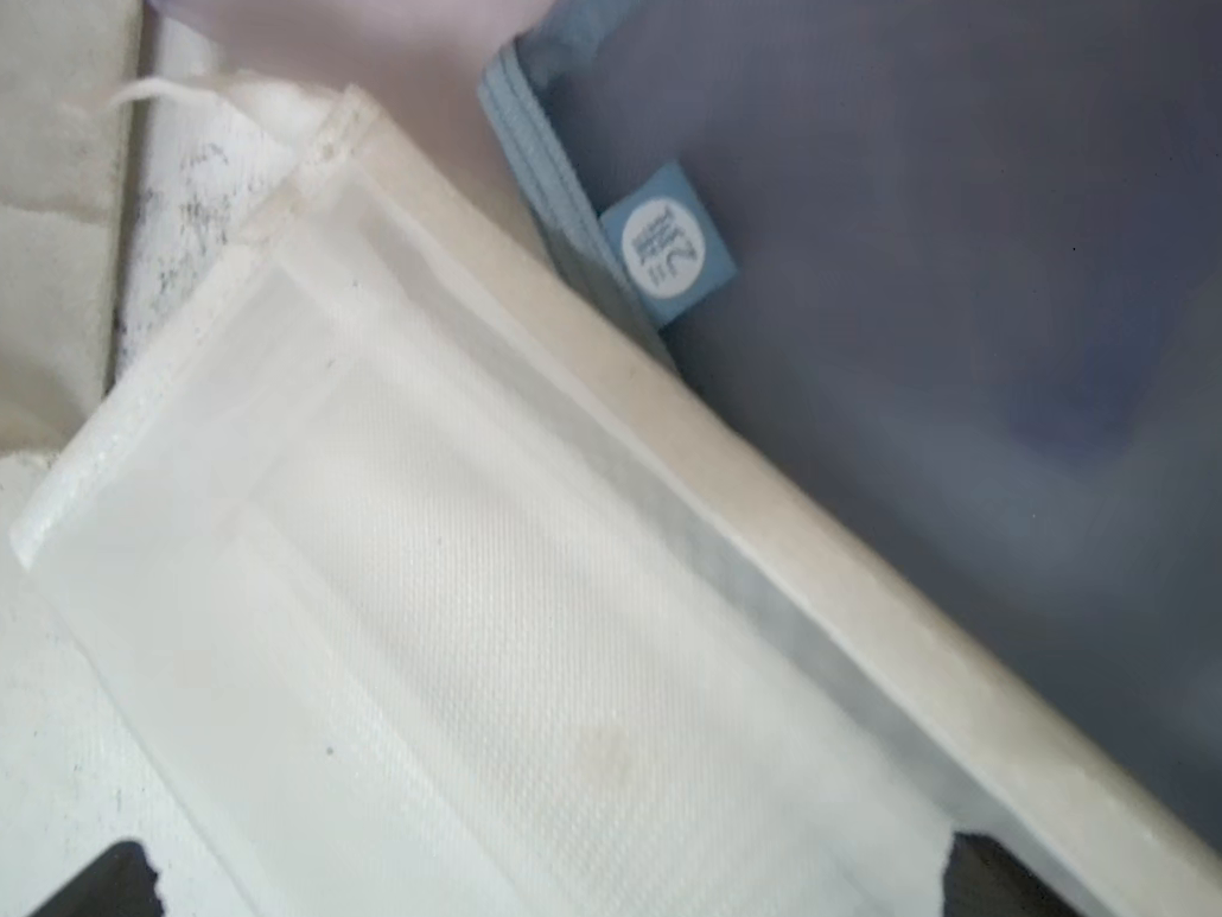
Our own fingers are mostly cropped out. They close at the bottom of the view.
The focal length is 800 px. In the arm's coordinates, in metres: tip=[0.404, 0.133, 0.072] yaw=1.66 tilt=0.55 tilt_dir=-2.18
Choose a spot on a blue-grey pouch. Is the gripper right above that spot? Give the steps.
Blue-grey pouch: at (1103, 293)
Where the gripper would land: (679, 685)
Error right in the image ≈ 0.061 m
Error up in the image ≈ 0.069 m
Image right, in the arm's axes = (cos(yaw), sin(yaw)) = (cos(1.66), sin(1.66)) = (-0.089, 0.996)
Image up, in the arm's axes = (-sin(yaw), cos(yaw)) = (-0.996, -0.089)
Move = error right · image right + error up · image up = 0.061 · (-0.089, 0.996) + 0.069 · (-0.996, -0.089) = (-0.074, 0.055) m
Target = tip + move = (0.404, 0.133) + (-0.074, 0.055) = (0.330, 0.188) m
Distance to move = √((-0.074)² + 0.055²) = 0.092 m
Lined up (within 0.02 m)? 0.092 ≥ 0.02, so no
